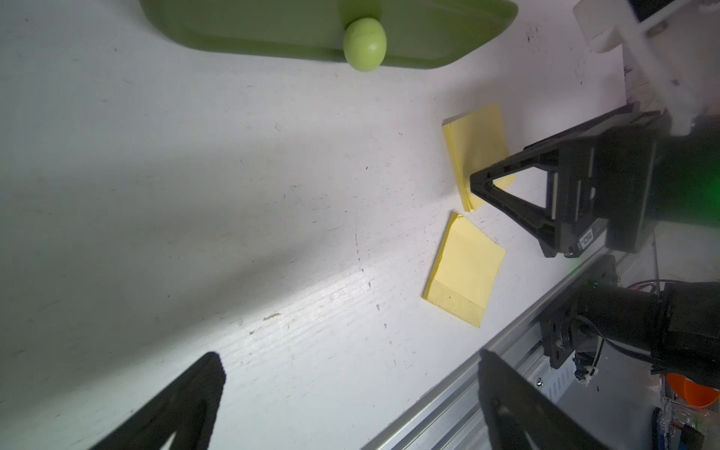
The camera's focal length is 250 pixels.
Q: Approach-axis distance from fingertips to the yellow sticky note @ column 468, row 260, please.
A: 0.132 meters
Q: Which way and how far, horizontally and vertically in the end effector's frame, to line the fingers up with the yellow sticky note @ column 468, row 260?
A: 0.104 meters to the right, 0.047 meters down
